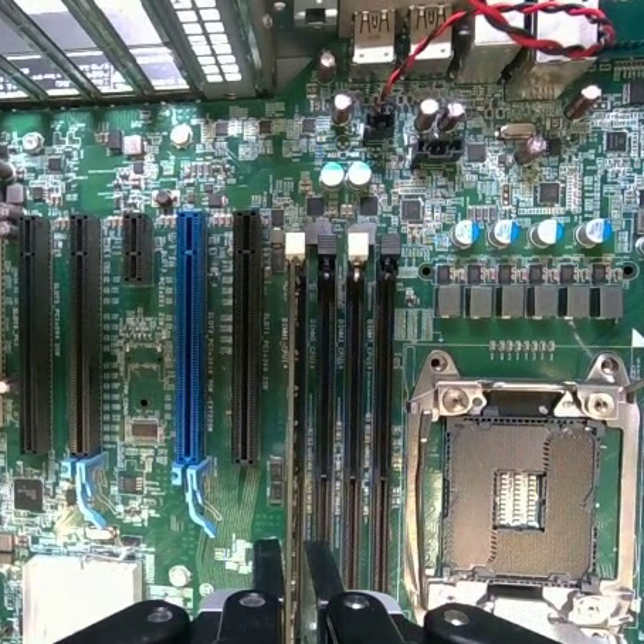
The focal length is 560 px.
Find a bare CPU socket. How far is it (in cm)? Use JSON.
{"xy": [519, 488], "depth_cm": 19.4}
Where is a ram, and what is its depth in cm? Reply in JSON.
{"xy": [295, 426], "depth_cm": 19.7}
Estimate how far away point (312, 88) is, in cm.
20.0
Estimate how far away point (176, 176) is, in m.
0.208
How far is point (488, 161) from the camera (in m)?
0.193
